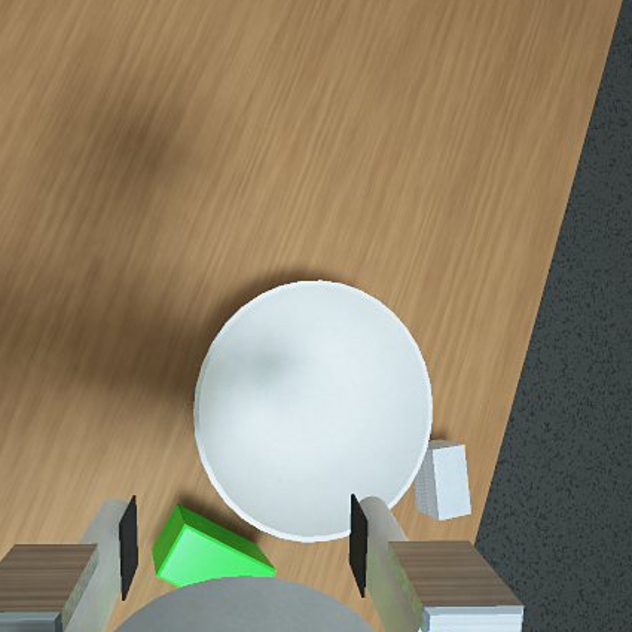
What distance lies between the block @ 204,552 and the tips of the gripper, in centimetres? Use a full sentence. Measured from the fingertips, the block @ 204,552 is 12.3 centimetres away.
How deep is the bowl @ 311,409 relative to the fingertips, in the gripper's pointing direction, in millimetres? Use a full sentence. Along where the gripper points, the separation between its tips and the bowl @ 311,409 is 167 millimetres.
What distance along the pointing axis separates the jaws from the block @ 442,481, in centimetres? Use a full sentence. The gripper's remaining advance to be level with the block @ 442,481 is 15.9 centimetres.
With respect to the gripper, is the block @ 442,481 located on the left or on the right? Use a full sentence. Relative to the gripper, the block @ 442,481 is on the right.
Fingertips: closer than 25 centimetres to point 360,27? no
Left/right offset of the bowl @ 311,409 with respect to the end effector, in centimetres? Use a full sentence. Compared with the fingertips, the bowl @ 311,409 sits off to the side by 4.7 centimetres right.
